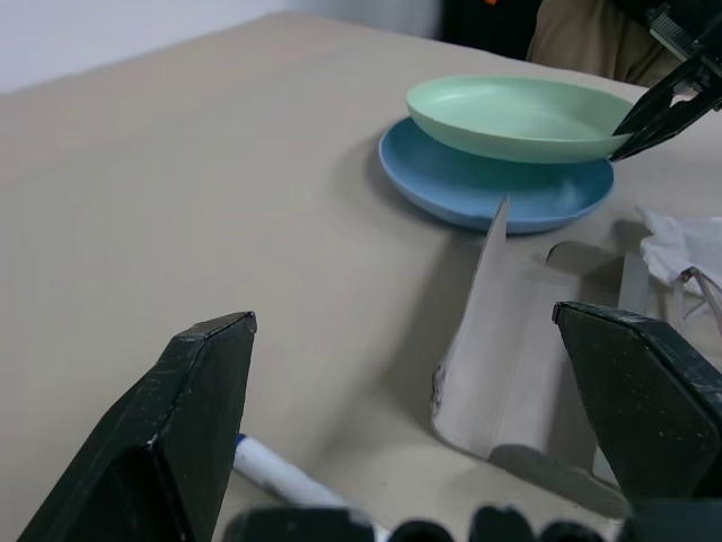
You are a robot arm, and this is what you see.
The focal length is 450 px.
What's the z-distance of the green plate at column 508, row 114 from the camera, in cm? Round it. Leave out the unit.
43
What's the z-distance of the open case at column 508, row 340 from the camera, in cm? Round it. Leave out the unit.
25
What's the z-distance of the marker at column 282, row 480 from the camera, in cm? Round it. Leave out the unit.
18
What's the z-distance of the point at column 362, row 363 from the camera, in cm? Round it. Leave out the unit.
23
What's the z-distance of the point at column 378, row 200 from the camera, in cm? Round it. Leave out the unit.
35
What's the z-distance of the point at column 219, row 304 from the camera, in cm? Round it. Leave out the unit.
26
